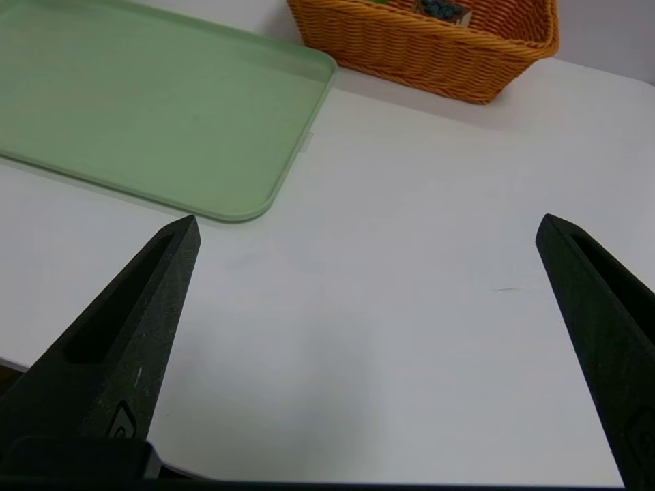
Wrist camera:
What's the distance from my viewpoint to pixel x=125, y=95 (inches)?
Around 16.9 inches
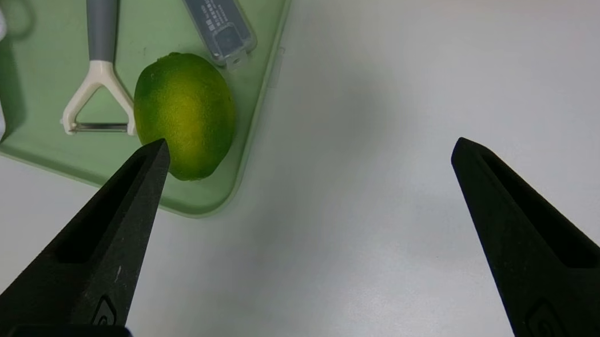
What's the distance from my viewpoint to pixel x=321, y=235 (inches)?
Around 10.6 inches
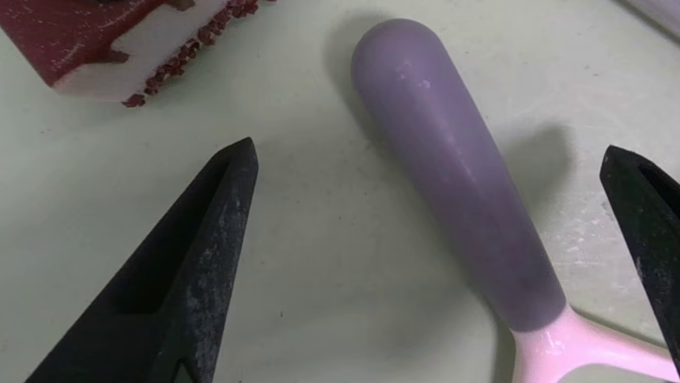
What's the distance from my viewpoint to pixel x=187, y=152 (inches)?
Around 5.5 inches
